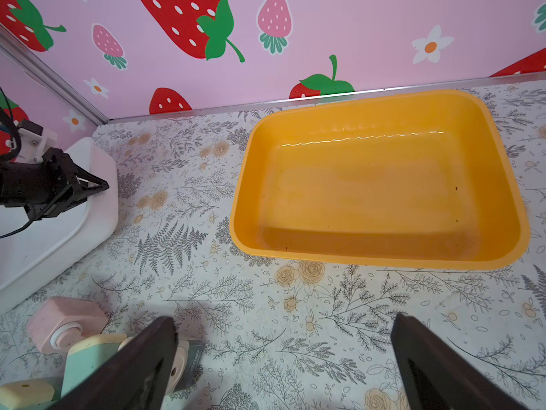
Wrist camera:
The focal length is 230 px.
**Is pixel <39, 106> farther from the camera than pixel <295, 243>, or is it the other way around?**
pixel <39, 106>

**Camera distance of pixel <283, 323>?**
33 cm

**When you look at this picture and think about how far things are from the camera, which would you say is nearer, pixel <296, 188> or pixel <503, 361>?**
pixel <503, 361>

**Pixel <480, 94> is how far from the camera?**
39 cm

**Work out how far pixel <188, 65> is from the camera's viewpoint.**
55 cm

